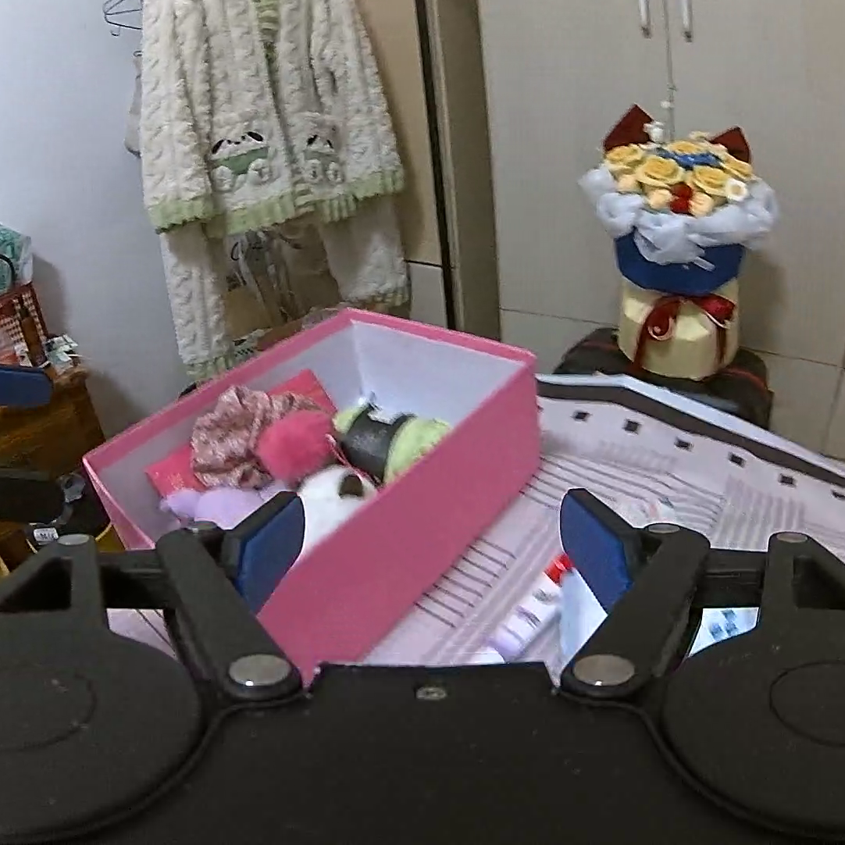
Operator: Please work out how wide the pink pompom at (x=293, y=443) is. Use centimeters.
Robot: 5.8
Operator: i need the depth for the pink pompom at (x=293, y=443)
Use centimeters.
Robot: 39.2
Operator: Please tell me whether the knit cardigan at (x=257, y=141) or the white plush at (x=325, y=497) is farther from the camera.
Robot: knit cardigan
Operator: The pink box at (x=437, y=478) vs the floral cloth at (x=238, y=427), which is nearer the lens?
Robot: pink box
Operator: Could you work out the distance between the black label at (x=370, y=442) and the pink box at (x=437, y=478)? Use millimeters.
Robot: 85
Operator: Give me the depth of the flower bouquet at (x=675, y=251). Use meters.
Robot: 0.693
